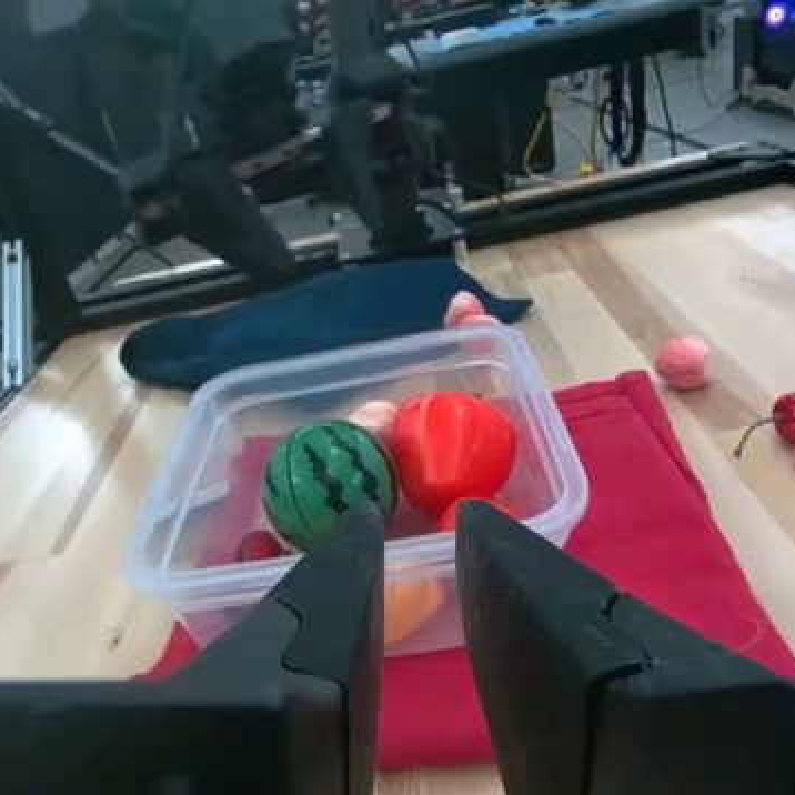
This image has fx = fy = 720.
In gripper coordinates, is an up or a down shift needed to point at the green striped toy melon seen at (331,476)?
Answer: down
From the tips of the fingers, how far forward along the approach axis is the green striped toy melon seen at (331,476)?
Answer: about 18.2 cm
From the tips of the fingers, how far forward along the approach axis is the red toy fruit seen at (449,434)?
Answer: about 20.4 cm
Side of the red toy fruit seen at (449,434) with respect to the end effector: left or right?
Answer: right
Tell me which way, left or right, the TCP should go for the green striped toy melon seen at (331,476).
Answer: left
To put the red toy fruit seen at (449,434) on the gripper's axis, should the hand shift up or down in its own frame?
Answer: down
